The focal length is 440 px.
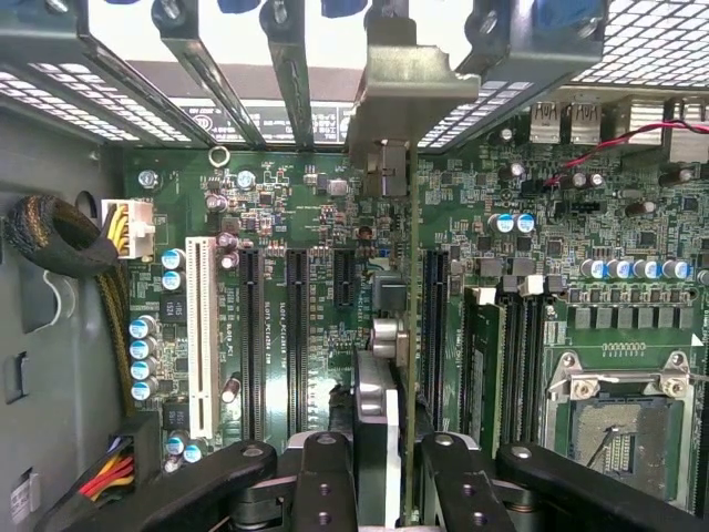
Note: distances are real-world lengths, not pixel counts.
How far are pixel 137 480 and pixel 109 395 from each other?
0.122ft

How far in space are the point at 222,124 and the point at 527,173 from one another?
0.134m

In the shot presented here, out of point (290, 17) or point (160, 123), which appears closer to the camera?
point (290, 17)

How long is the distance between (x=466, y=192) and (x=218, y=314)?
4.87 inches

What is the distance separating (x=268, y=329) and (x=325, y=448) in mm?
99

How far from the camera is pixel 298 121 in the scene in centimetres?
14.8

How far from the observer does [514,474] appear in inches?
3.73

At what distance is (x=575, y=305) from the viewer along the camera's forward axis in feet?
0.673

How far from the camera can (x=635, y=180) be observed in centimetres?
20.2

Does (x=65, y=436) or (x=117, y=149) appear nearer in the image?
(x=65, y=436)

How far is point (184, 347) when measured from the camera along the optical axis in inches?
7.64

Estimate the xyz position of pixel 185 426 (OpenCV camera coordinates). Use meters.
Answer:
(-0.075, 0.069, 0.194)

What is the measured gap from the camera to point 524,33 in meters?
0.086

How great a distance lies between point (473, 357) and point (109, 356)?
159 mm

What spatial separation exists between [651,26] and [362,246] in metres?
0.123

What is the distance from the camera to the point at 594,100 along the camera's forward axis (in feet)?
0.572

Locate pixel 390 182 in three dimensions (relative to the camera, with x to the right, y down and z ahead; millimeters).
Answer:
(11, -25, 125)

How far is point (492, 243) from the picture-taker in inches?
7.88

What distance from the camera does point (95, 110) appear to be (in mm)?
128

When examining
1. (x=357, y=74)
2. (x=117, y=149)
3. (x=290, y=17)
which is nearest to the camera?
(x=290, y=17)

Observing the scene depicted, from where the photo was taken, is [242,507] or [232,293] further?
[232,293]

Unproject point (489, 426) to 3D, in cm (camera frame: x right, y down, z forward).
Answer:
(5.7, 6.6, 18.4)

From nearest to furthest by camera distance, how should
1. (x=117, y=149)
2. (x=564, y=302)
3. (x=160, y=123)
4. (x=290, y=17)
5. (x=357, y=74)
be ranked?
1. (x=290, y=17)
2. (x=357, y=74)
3. (x=160, y=123)
4. (x=117, y=149)
5. (x=564, y=302)
